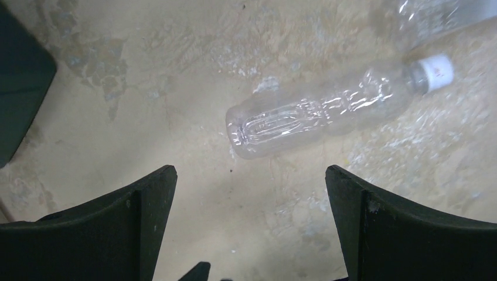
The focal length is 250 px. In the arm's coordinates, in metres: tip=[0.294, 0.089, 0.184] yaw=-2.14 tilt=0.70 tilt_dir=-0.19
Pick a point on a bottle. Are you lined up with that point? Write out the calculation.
Bottle: at (347, 102)
Spot straight below the gripper: (292, 123)
Gap right in the image ≈ 0.060 m
Gap up in the image ≈ 0.027 m
Image right, in the arm's axes = (cos(yaw), sin(yaw)) = (cos(-2.14), sin(-2.14)) = (-0.539, -0.842)
Image up, in the arm's axes = (-sin(yaw), cos(yaw)) = (0.842, -0.539)
Move = gap right × image right + gap up × image up = 0.060 × (-0.539, -0.842) + 0.027 × (0.842, -0.539) = (-0.010, -0.065) m
Goal = tip + move = (0.294, 0.089) + (-0.010, -0.065) = (0.284, 0.024) m
Length of the move = √((-0.010)² + (-0.065)²) = 0.066 m
Lined up (within 0.02 m)? 0.066 ≥ 0.02, so no
